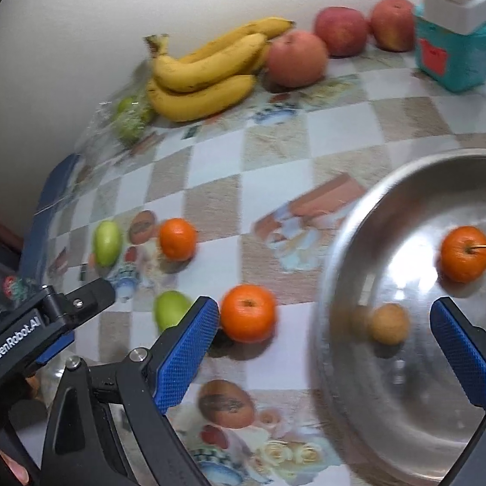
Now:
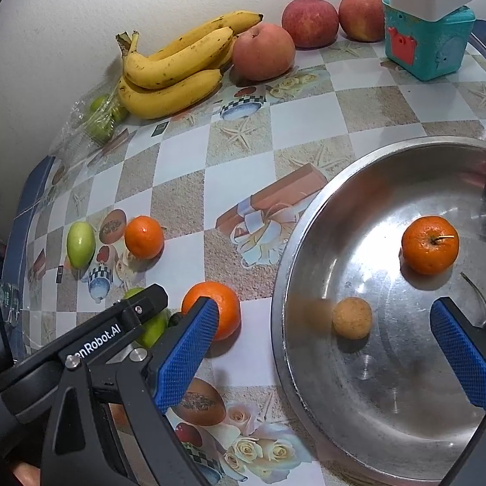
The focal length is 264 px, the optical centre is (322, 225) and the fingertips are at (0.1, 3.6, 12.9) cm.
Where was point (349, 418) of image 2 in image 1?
[382, 420]
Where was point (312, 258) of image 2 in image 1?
[352, 265]
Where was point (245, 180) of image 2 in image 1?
[282, 186]
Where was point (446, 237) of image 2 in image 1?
[481, 246]
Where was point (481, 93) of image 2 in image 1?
out of view
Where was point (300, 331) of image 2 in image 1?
[339, 336]
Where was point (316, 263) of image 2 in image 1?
[355, 269]
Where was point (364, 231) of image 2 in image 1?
[401, 240]
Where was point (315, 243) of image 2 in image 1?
[355, 250]
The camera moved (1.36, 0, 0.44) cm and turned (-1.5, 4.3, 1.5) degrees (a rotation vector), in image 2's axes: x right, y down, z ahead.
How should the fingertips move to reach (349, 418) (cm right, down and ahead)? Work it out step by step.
Same point in image 1: (382, 420)
Lens distortion: too large to triangulate
Depth ≈ 12.7 cm
Right of the camera ≈ 1.6 cm
Down from the camera ≈ 11.6 cm
From the fingertips = (right, down, depth) − fingertips = (1.6, 11.6, 12.7) − (0.1, 3.6, 12.9) = (1.5, 8.0, -0.2) cm
Is that point where the fingertips would close? no
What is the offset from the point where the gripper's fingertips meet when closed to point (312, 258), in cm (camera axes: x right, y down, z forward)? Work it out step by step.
Same point in image 1: (352, 265)
Lens distortion: small
With the camera's turn undone = (352, 265) rotated by (1.5, -4.3, -1.5) degrees = (333, 257)
Shift in x = 333 − 312 = 21 px
Pixels from centre = 333 − 322 = 11 px
Depth = (focal length × move right − pixels from centre × move ahead) ÷ shift = (264 × 1.36 − 11 × 0.44) ÷ 21 = (359.04 − 4.84) ÷ 21 = 354.2 ÷ 21 = 16.9 cm
Right of the camera = (x − centre x) × depth ÷ focal length = (312 − 322) × 16.9 ÷ 264 = -0.6 cm
Down from the camera = (y − centre y) × depth ÷ focal length = (258 − 225) × 16.9 ÷ 264 = 2.1 cm
From the fingertips = (right, down, depth) − fingertips = (-0.6, 2.1, 16.9) − (0.1, 3.6, 12.9) = (-0.7, -1.5, 4.0) cm
Is that point where the fingertips would close? no
